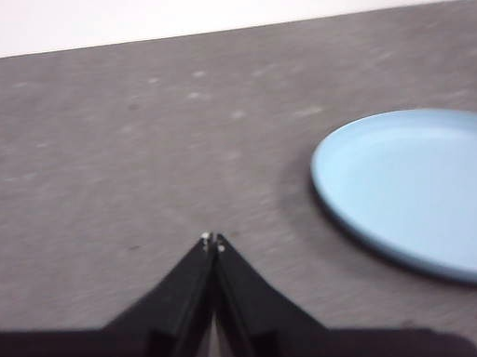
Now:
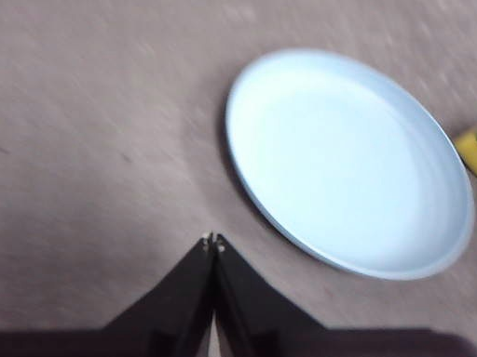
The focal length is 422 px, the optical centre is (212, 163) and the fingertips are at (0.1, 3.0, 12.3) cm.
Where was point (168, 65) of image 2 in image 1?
[254, 161]
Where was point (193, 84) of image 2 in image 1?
[279, 169]
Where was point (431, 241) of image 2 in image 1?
out of view
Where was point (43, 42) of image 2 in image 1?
[153, 170]
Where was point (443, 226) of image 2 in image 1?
out of view
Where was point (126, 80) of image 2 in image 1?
[221, 180]
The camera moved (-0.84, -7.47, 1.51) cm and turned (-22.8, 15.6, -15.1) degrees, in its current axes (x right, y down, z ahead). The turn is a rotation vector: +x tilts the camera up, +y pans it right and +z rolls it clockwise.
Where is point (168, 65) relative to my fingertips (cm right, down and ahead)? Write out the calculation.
Same point in image 1: (254, 161)
Lens distortion: small
With the camera's turn undone = (254, 161) rotated by (22.8, -15.6, 15.1) degrees = (160, -20)
Disparity in y = -20 - 65 = -85 px
Pixels from centre = -20 - 163 = -183 px
Depth = (focal length * move down - pixels from centre * move ahead) / disparity = (422 * (-7.47) - (-183) * 1.51) / (-85) = (-3152.34 - (-276.33)) / (-85) = -2876.01 / (-85) = 33.8 cm
Right of the camera = (x - centre x) * depth / focal length = (168 - 212) * 33.8 / 422 = -3.5 cm
Down from the camera = (y - centre y) * depth / focal length = (65 - 163) * 33.8 / 422 = -7.8 cm
From the fingertips = (right, down, depth) - fingertips = (-3.5, -7.8, 33.8) - (0.1, 3.0, 12.3) = (-3.6, -10.8, 21.5) cm
Is that point where the fingertips would close? no
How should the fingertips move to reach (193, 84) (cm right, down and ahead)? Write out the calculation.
Same point in image 1: (279, 169)
Lens distortion: small
With the camera's turn undone = (279, 169) rotated by (22.8, -15.6, 15.1) degrees = (183, -3)
Disparity in y = -3 - 84 = -87 px
Pixels from centre = -3 - 163 = -166 px
Depth = (focal length * move down - pixels from centre * move ahead) / disparity = (422 * (-7.47) - (-166) * 1.51) / (-87) = (-3152.34 - (-250.66)) / (-87) = -2901.68 / (-87) = 33.4 cm
Right of the camera = (x - centre x) * depth / focal length = (193 - 212) * 33.4 / 422 = -1.5 cm
Down from the camera = (y - centre y) * depth / focal length = (84 - 163) * 33.4 / 422 = -6.3 cm
From the fingertips = (right, down, depth) - fingertips = (-1.5, -6.3, 33.4) - (0.1, 3.0, 12.3) = (-1.6, -9.3, 21.1) cm
Is that point where the fingertips would close? no
